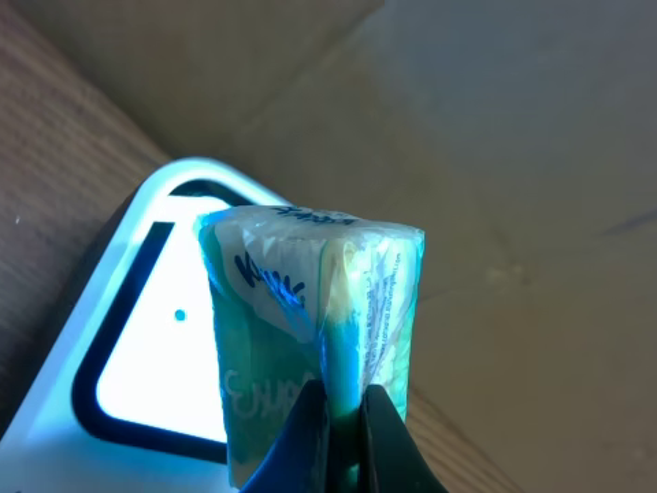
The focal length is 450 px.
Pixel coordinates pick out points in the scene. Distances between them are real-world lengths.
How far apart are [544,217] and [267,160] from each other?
0.148 meters

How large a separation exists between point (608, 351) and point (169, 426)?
0.240 metres

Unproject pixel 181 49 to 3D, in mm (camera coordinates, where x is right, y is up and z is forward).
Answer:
(-72, 97, 223)

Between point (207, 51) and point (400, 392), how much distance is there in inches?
7.48

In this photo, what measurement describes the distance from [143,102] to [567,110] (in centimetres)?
21.3

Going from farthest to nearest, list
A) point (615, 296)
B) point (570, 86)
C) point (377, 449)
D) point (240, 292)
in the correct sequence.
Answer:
point (615, 296)
point (570, 86)
point (240, 292)
point (377, 449)

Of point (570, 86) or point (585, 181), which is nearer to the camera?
point (570, 86)

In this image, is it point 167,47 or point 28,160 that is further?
point 167,47

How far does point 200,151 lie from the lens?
0.262m

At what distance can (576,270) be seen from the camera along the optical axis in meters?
0.221

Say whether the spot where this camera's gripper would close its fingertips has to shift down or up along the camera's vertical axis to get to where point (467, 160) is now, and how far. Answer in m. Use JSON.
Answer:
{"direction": "up", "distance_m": 0.075}

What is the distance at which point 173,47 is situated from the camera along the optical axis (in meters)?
0.223

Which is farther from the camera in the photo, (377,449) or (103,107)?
(103,107)

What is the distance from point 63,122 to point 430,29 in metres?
0.172

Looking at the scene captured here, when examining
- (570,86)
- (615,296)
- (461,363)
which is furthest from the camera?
(461,363)

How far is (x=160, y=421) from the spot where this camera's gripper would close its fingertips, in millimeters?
62

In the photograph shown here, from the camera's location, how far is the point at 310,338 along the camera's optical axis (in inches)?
3.38

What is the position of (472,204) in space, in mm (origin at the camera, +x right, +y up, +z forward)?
(73, 21, 219)

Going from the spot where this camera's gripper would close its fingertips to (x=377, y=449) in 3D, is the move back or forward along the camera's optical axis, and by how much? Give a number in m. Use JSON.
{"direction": "back", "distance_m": 0.029}

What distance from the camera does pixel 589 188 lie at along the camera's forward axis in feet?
0.634

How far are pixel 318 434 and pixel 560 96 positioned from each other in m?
0.168

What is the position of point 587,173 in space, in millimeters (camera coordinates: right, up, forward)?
(116, 33, 189)

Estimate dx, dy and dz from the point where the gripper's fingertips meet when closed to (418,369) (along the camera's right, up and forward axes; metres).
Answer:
(0.060, -0.056, 0.228)

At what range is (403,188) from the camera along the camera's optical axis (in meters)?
0.228

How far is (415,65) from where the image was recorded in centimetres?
18.7

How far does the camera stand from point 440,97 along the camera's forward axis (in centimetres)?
19.2

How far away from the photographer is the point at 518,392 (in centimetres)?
29.7
